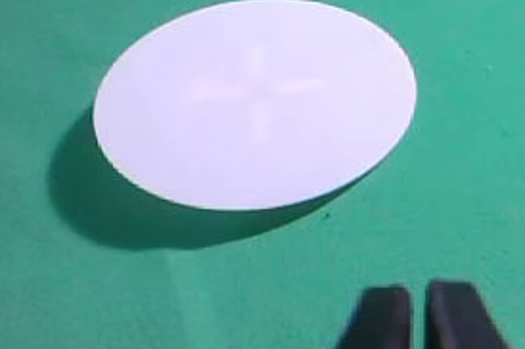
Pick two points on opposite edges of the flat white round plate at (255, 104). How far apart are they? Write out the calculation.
Physical span: about 11.8 cm
Edge pixels: (94, 104), (414, 104)
Apparent span = 414 - 94 = 320 px
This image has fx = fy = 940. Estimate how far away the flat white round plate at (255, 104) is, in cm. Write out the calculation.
Depth = focal length * physical span / apparent span = 940 * 11.8 / 320 = 34.7 cm
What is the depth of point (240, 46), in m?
0.37
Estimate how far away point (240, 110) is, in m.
0.34
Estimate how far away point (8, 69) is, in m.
0.40
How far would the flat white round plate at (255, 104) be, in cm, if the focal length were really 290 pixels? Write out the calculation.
Depth = focal length * physical span / apparent span = 290 * 11.8 / 320 = 10.7 cm
